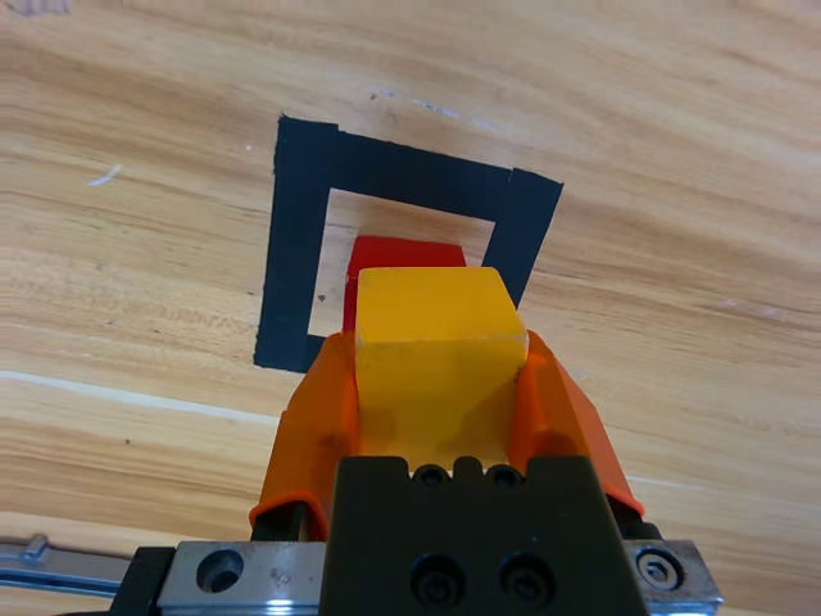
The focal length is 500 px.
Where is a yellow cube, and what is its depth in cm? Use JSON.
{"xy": [440, 330], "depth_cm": 11.4}
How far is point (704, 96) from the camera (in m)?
0.168
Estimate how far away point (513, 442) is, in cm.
12.3
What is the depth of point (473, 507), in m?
0.073
